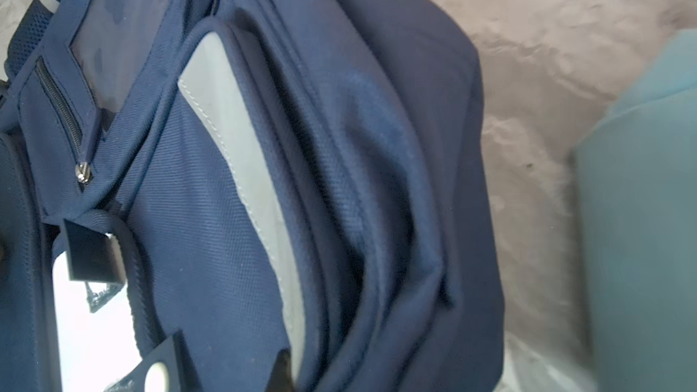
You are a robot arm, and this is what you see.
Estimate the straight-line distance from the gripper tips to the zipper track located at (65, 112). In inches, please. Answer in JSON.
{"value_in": 7.9}

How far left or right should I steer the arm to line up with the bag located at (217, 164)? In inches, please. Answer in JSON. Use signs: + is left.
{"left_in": 1.3}

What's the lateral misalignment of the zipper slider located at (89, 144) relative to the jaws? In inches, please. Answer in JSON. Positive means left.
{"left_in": 4.6}

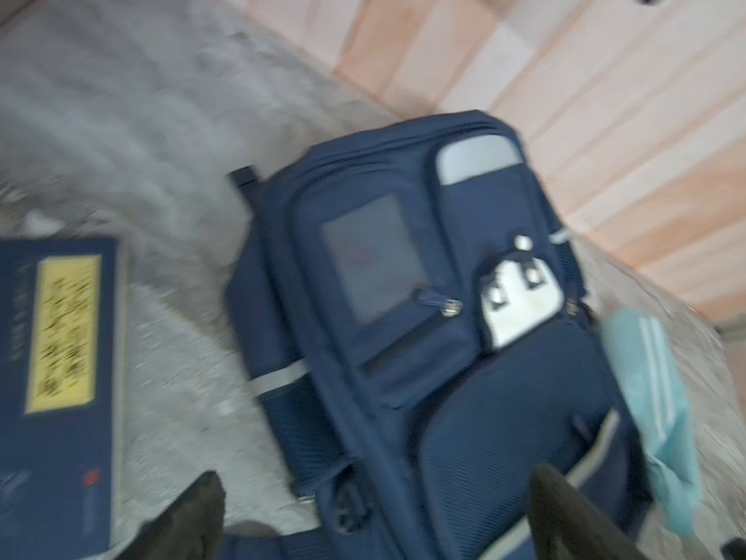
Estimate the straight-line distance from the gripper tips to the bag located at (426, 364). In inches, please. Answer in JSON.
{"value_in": 7.5}

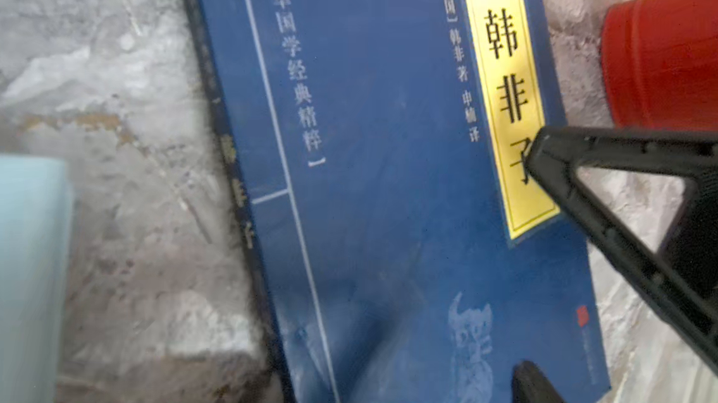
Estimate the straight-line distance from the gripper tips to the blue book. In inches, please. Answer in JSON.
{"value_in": 3.5}

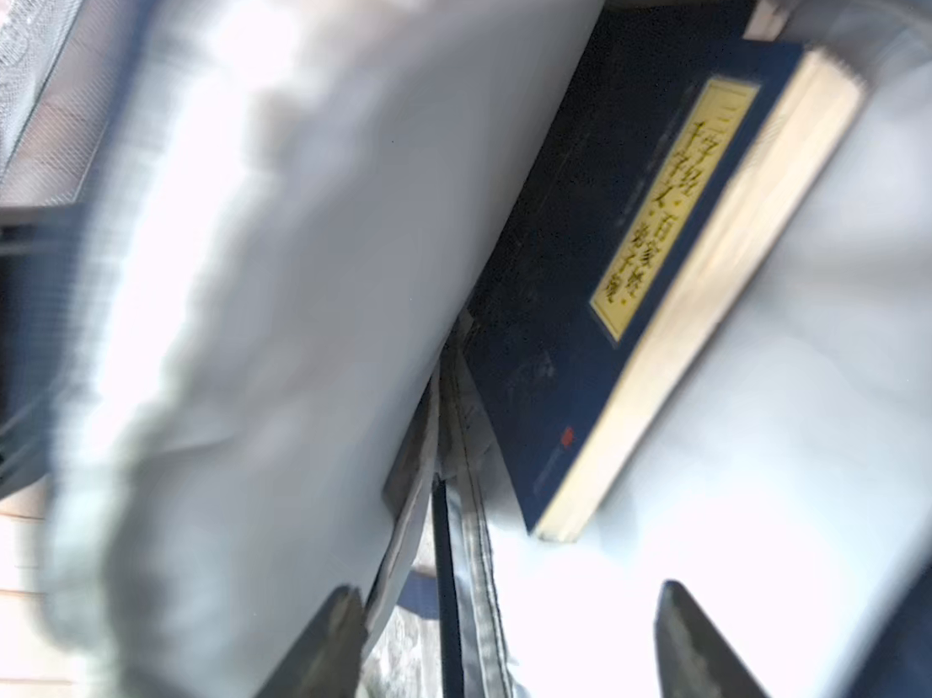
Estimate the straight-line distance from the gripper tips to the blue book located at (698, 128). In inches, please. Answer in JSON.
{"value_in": 5.8}

